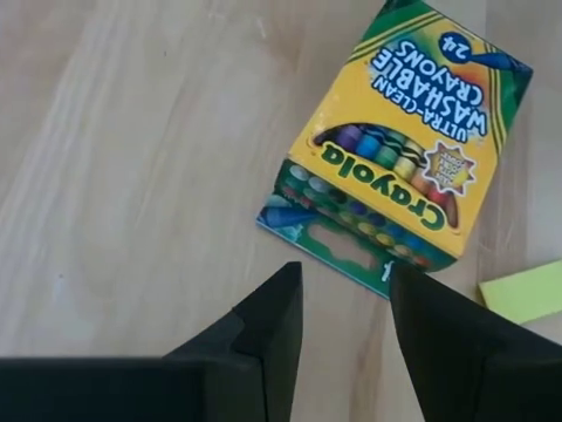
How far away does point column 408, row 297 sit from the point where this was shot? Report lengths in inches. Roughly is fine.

3 in

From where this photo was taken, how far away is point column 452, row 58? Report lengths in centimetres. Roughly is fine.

15 cm

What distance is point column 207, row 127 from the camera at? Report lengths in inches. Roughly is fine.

6 in

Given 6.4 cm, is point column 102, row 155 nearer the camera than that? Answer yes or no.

no

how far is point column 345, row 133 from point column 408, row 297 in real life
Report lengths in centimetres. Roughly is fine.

7 cm

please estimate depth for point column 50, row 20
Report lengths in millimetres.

172 mm

